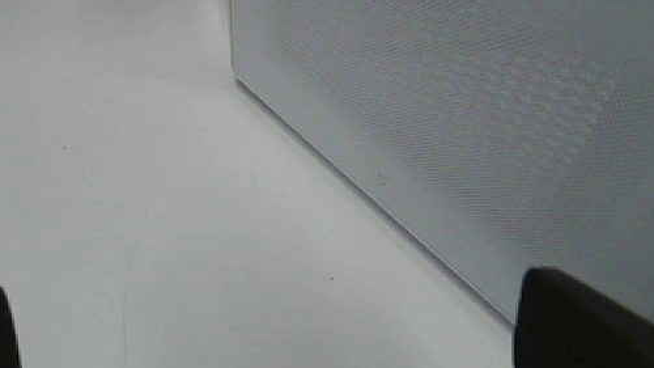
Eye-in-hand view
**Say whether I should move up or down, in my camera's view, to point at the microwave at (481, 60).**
Up

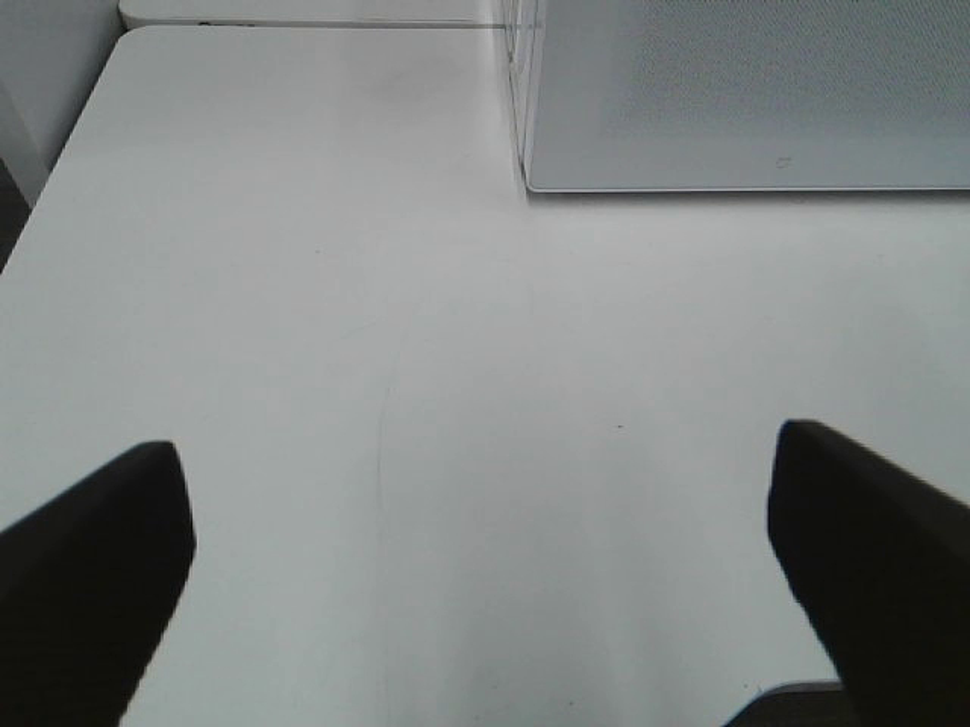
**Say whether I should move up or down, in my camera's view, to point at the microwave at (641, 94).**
Up

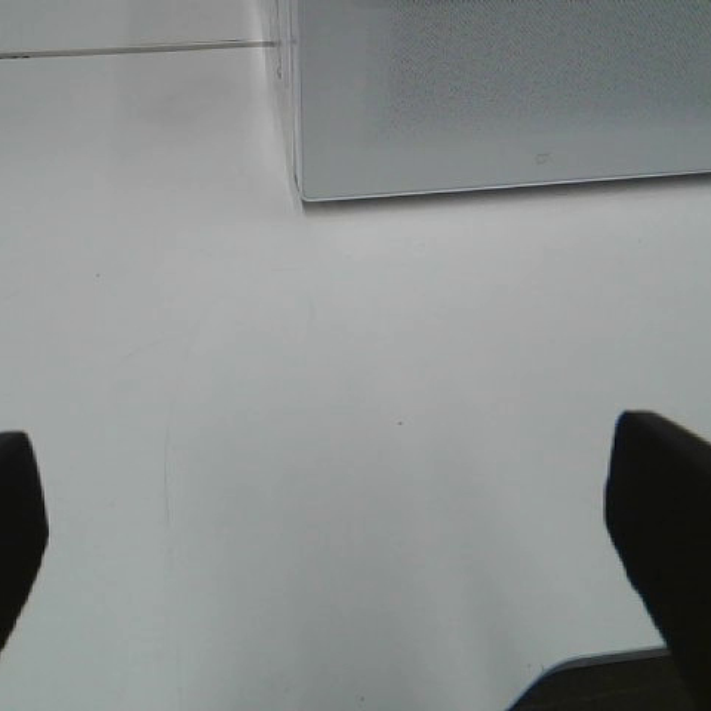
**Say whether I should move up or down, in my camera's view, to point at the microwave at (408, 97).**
Up

